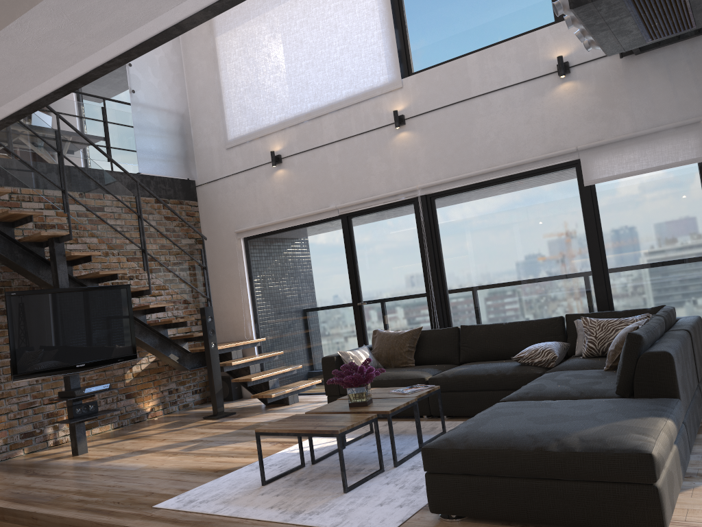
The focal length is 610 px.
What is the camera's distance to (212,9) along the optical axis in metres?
3.18

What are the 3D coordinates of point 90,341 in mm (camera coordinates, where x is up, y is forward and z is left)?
(-631, 5606, 2406)

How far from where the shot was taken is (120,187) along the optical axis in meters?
6.08

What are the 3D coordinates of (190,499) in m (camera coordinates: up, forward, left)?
(-1.36, 3.66, 0.97)

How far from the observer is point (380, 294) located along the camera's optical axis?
6.76m

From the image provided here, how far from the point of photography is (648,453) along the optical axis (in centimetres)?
230

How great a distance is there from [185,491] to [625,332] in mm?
3032

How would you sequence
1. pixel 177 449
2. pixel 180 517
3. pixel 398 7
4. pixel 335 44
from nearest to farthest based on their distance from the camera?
1. pixel 180 517
2. pixel 177 449
3. pixel 398 7
4. pixel 335 44

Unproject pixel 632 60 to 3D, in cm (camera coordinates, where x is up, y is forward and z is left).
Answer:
(181, 519, -240)

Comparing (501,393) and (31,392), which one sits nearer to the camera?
(501,393)

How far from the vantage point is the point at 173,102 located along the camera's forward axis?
8002 millimetres

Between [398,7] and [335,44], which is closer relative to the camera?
[398,7]

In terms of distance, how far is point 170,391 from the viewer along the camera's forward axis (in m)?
7.41

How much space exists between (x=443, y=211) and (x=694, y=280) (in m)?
2.37

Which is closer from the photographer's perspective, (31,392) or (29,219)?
(29,219)

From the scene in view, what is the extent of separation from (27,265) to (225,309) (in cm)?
273

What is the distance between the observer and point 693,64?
4.94 meters

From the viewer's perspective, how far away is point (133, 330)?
19.7 ft

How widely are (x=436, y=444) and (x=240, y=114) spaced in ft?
19.4

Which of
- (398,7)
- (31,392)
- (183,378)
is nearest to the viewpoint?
(31,392)

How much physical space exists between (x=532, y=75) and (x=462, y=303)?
229cm

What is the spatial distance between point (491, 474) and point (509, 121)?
4.01 m

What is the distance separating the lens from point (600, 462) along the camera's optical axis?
7.81 feet
